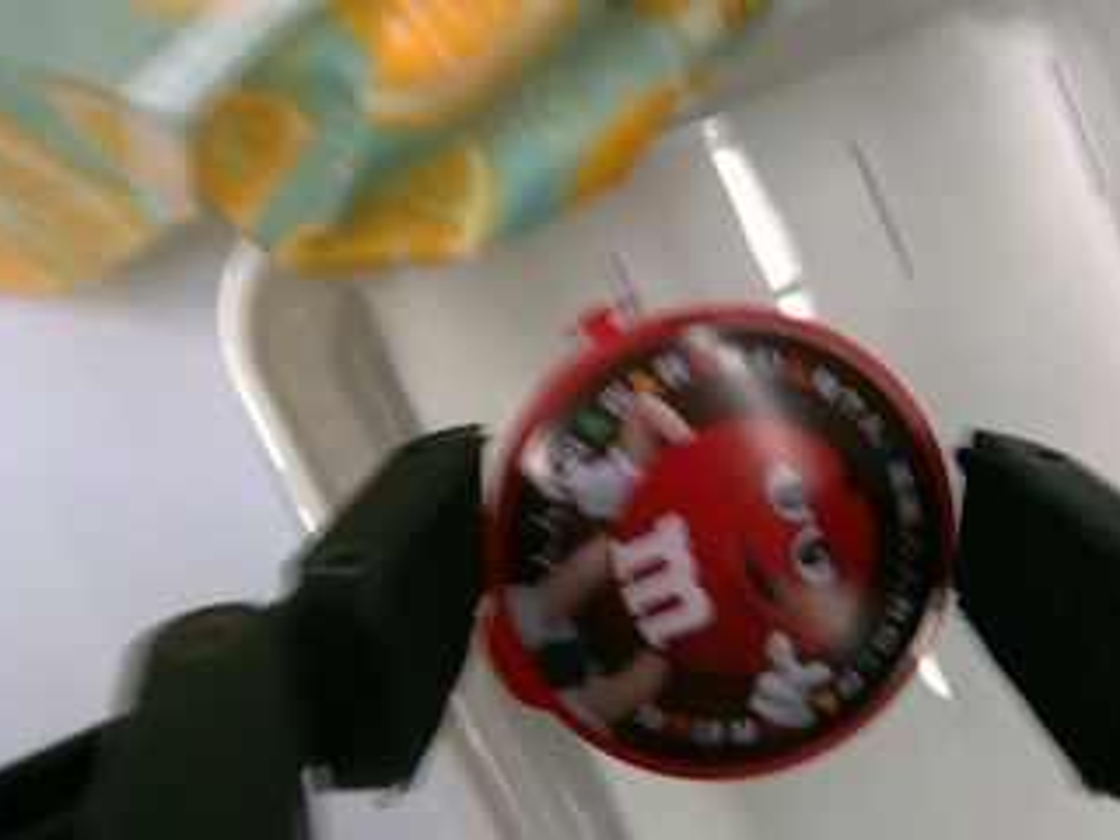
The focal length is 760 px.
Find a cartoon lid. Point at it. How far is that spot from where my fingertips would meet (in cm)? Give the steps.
Where the fingertips would meet: pixel (706, 464), depth ≈ 11.2 cm
Cartoon lid: pixel (722, 537), depth ≈ 9.9 cm
Forward = object depth − fingertip depth = 9.9 − 11.2 = -1.3 cm
Right of the fingertips ≈ 0.1 cm
Down from the fingertips ≈ 0.9 cm
Total distance = √(forward² + right² + down²) = √((-1.3)² + 0.1² + 0.9²) = 1.6 cm
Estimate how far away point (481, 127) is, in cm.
11.1
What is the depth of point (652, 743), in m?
0.101
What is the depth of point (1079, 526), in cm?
7.5
